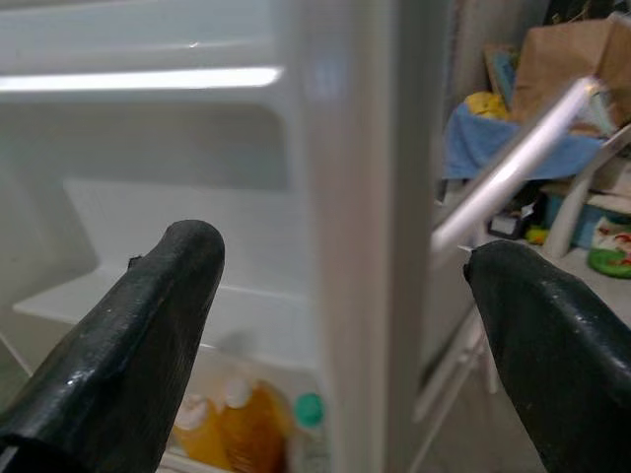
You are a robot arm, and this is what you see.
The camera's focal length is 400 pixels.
**Question:** What is the Euclidean distance between the spot at <213, 243> and the spot at <613, 81>?
a) 103.5 inches
b) 52.3 inches
**Answer:** b

**Question:** What is the Euclidean distance between the spot at <497, 298> and the spot at <596, 157>?
a) 49.2 inches
b) 95.5 inches
**Answer:** a

**Question:** What is the Euclidean distance between the spot at <252, 453> and the spot at <390, 354>?
a) 24.6 inches
b) 14.6 inches
c) 5.2 inches
d) 8.7 inches
**Answer:** d

**Question:** How far does the camera sit from the spot at <390, 354>?
a) 12.9 inches
b) 26.8 inches
**Answer:** a

**Question:** Who's closer to the camera, the spot at <393, 381> or the spot at <497, 298>?
a) the spot at <393, 381>
b) the spot at <497, 298>
**Answer:** b

